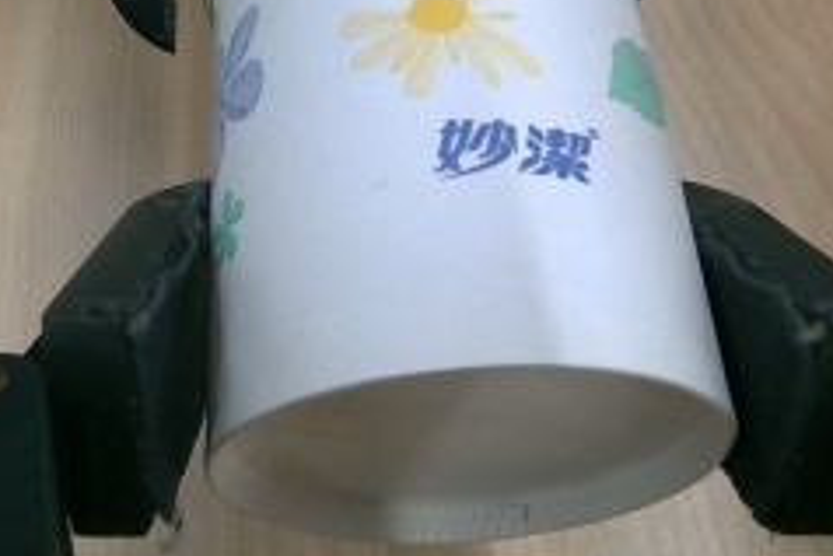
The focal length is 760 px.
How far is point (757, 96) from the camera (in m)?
0.215
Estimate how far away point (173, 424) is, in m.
0.074
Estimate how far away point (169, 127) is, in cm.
22.7
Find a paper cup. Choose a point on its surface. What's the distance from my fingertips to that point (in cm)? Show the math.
Where the fingertips would meet: at (432, 253), depth ≈ 11.2 cm
Paper cup: at (470, 379), depth ≈ 6.5 cm
Forward = object depth - fingertip depth = 6.5 - 11.2 = -4.7 cm
Right of the fingertips ≈ 0.0 cm
Down from the fingertips ≈ 0.7 cm
Distance = √(forward² + right² + down²) = √((-4.7)² + 0.0² + 0.7²) = 4.8 cm
